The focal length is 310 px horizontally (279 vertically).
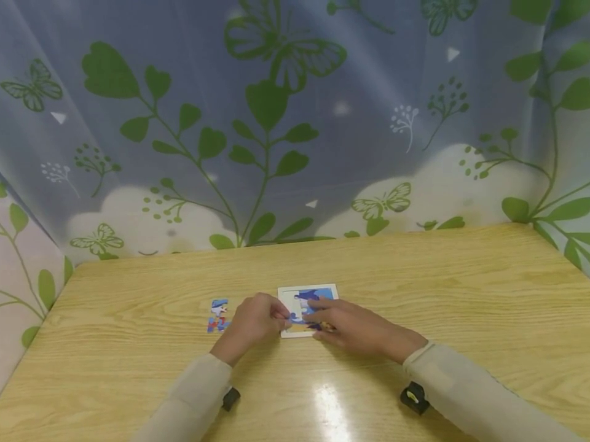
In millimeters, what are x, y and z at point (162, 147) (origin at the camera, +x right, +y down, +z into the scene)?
(-225, -140, 504)

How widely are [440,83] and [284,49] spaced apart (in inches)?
9.86

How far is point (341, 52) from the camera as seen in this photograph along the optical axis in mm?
426

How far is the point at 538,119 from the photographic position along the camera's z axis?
54.1 centimetres

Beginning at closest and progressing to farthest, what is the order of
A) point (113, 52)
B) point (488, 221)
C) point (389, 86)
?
point (113, 52), point (389, 86), point (488, 221)

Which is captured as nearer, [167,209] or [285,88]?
[285,88]

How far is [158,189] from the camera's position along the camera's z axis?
0.566 metres

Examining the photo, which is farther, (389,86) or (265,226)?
(265,226)

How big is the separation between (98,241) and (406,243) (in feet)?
2.163

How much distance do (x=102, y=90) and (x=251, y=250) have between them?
42.8 centimetres

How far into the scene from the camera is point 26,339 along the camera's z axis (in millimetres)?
507

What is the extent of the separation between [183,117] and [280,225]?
30.4 centimetres

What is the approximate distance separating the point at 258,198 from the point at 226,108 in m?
0.196

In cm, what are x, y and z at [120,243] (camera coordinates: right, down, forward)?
(-38.7, 5.6, 64.8)

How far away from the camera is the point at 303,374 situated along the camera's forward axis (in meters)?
0.469

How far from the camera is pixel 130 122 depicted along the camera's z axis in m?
0.469

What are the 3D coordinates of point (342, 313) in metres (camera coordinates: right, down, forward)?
(0.068, 0.150, 0.461)

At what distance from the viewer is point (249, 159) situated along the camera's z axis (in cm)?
54.2

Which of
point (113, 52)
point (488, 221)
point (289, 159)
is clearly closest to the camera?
point (113, 52)

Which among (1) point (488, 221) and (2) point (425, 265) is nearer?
(2) point (425, 265)

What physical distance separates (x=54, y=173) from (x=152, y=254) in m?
0.267

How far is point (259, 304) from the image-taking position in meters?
0.470

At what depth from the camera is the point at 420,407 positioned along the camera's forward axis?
0.405 meters
